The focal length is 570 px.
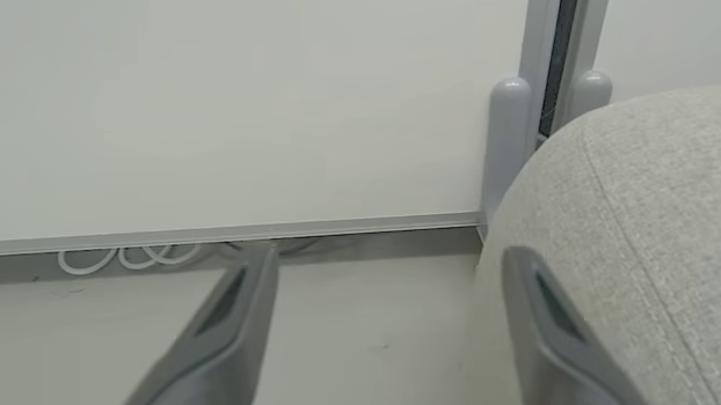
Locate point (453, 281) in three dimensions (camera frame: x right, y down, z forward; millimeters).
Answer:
(111, 94, 666)

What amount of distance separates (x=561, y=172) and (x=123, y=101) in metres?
0.430

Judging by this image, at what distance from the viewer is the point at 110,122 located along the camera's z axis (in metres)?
0.560

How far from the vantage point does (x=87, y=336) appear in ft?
2.052

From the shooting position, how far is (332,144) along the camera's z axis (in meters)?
0.584

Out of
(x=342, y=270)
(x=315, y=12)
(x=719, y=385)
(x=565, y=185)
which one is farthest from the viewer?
(x=342, y=270)

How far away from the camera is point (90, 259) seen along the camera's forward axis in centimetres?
71.9

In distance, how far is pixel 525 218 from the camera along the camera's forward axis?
287mm

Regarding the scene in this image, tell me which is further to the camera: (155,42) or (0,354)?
(0,354)

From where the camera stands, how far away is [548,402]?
0.077 meters

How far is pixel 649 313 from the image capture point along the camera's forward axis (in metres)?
0.183

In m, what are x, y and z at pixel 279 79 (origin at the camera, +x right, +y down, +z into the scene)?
(-0.075, -0.115, 0.541)

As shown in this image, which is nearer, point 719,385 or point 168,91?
point 719,385

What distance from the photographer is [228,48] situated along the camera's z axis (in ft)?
1.709

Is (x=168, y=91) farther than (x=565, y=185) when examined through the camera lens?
Yes

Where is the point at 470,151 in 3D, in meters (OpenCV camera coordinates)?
(0.115, -0.055, 0.595)

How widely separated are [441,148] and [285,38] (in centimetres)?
19.0

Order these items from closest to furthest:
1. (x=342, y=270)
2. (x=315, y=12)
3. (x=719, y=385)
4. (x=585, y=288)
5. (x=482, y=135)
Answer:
1. (x=719, y=385)
2. (x=585, y=288)
3. (x=315, y=12)
4. (x=482, y=135)
5. (x=342, y=270)

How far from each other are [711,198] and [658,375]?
0.257ft

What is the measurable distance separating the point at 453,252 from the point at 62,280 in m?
0.480

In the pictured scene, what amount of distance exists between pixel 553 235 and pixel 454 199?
0.382 metres

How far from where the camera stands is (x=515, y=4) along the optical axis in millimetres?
507

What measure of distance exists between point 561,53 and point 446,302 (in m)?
0.293
